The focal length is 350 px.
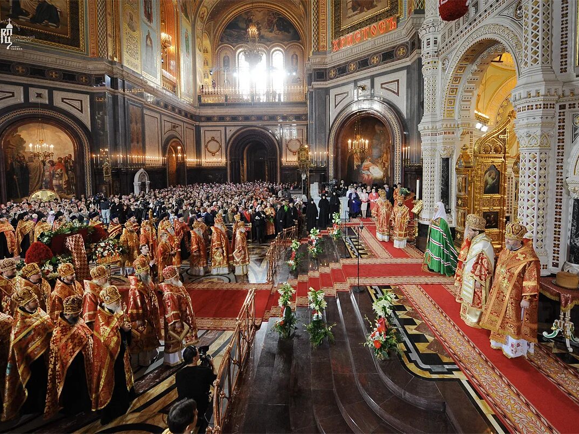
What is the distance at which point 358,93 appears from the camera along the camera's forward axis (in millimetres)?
19861

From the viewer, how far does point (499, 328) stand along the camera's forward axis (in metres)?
4.47

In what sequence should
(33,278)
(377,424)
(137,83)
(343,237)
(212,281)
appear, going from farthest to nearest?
(137,83) > (343,237) > (212,281) > (33,278) > (377,424)

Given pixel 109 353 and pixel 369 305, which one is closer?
pixel 109 353

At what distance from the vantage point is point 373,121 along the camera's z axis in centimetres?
2108

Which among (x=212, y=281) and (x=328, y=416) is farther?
(x=212, y=281)

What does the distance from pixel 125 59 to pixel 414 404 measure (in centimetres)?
2290

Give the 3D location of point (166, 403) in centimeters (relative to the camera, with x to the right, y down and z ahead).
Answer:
(-159, 241, 455)

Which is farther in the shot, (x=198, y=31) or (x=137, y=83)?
(x=198, y=31)

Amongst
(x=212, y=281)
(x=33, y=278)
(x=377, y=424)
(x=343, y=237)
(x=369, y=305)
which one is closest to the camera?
(x=377, y=424)

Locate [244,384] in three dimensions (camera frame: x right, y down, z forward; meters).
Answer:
(-0.61, 2.27, 4.74)

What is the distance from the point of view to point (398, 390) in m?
3.89

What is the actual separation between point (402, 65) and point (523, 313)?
52.1ft

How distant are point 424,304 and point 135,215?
452 inches

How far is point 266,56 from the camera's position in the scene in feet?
114

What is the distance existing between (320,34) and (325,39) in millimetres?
418

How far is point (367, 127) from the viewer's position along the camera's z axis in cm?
2137

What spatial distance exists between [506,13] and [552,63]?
1.73 meters

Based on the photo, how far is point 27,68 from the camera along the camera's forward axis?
56.9 feet

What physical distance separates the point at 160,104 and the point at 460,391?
84.2ft

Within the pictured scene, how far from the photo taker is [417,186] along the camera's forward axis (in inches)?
589

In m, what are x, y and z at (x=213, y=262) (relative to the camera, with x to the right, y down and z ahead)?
(-2.11, 1.28, 9.78)

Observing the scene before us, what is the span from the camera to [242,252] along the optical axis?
979cm
